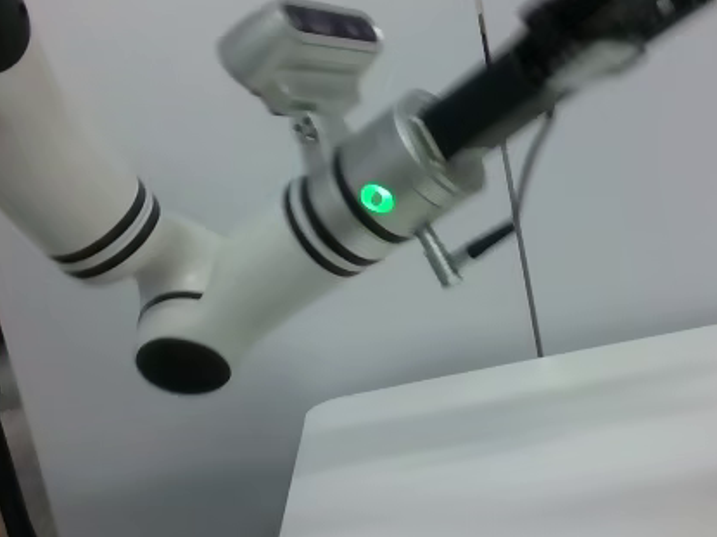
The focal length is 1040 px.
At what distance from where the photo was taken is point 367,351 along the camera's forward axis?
2.767 ft

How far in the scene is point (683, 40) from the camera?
78.4 cm

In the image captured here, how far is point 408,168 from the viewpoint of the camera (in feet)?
1.66

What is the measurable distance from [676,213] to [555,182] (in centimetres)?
9.8

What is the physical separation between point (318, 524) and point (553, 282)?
0.32 metres

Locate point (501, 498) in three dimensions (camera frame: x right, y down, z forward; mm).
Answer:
(80, 128, 580)

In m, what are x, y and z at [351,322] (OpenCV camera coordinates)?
(-0.006, 0.043, 0.839)

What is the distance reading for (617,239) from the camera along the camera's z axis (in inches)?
32.15

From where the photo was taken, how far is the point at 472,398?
751 millimetres

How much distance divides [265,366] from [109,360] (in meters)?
0.12

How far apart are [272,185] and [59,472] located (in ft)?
0.97

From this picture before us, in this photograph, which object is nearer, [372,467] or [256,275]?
[256,275]

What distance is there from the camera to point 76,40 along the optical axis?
0.80 metres

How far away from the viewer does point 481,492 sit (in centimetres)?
59.1

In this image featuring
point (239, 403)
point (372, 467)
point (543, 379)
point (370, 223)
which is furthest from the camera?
point (239, 403)

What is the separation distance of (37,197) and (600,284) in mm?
469

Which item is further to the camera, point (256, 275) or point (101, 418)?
point (101, 418)

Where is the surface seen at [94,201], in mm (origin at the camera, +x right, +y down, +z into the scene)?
(-130, -33, 524)

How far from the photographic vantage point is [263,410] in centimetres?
85.6

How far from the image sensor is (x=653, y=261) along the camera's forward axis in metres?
0.82

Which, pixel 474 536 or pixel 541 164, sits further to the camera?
pixel 541 164

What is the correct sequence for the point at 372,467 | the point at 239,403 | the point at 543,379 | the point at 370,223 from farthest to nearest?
the point at 239,403
the point at 543,379
the point at 372,467
the point at 370,223

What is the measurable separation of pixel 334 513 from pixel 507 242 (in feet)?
0.98
